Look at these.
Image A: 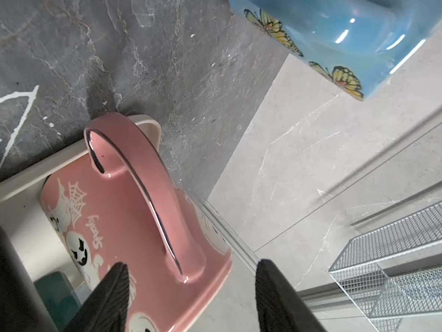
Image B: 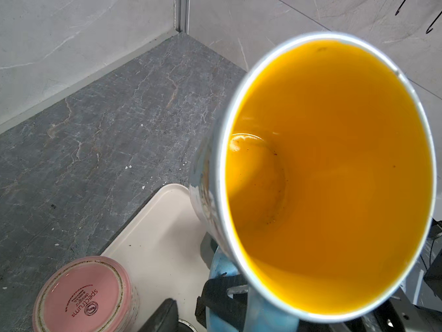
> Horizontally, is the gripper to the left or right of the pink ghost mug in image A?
Right
